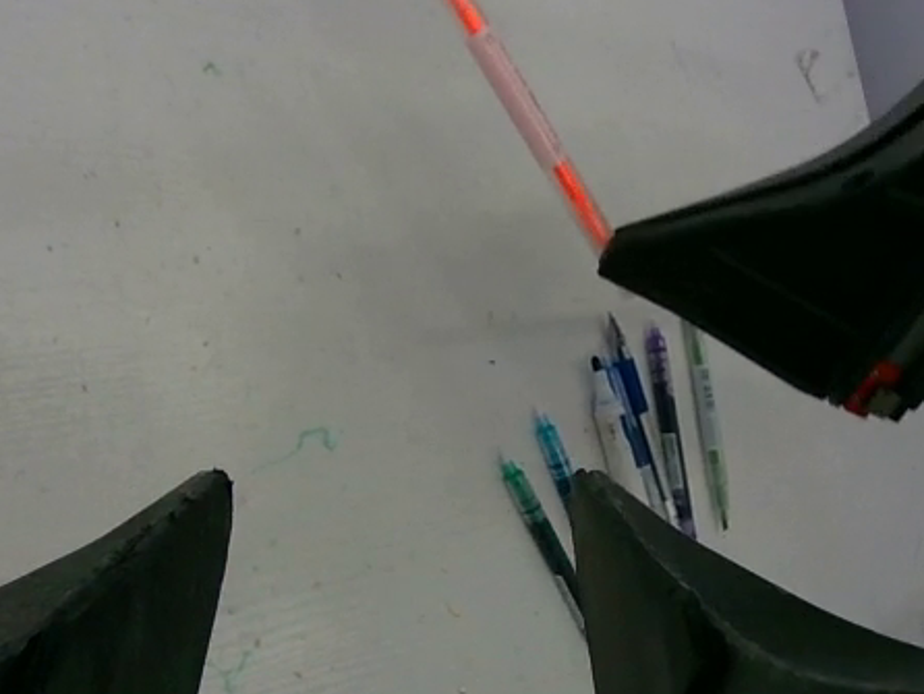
The distance from the fingertips to the teal pen at (703,390) is 34 cm.
